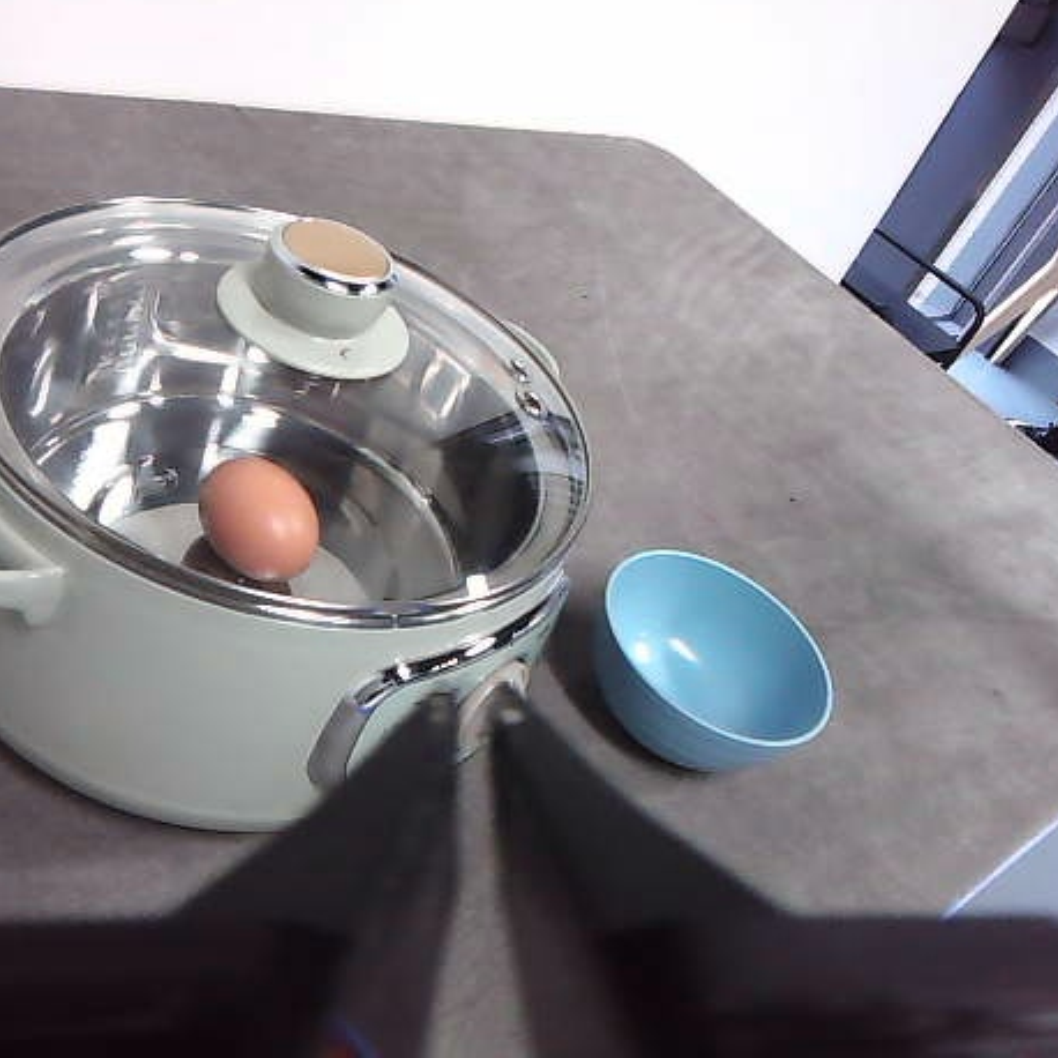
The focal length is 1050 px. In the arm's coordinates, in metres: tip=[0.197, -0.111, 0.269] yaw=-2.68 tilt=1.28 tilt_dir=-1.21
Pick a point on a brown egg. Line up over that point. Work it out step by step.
Brown egg: pixel (257, 520)
Where the gripper would land: below the picture
Gap right in the picture ≈ -0.030 m
Gap up in the picture ≈ 0.228 m
Picture right, in the arm's axes = (cos(yaw), sin(yaw)) = (cos(-2.68), sin(-2.68)) = (-0.895, -0.445)
Picture up, in the arm's axes = (-sin(yaw), cos(yaw)) = (0.445, -0.895)
Move = gap right × picture right + gap up × picture up = -0.030 × (-0.895, -0.445) + 0.228 × (0.445, -0.895) = (0.128, -0.191) m
Goal = tip + move = (0.197, -0.111) + (0.128, -0.191) = (0.325, -0.302) m
Distance to move = √(0.128² + (-0.191)²) = 0.230 m
Lined up before the move (within 0.02 m)? 0.230 ≥ 0.02, so no
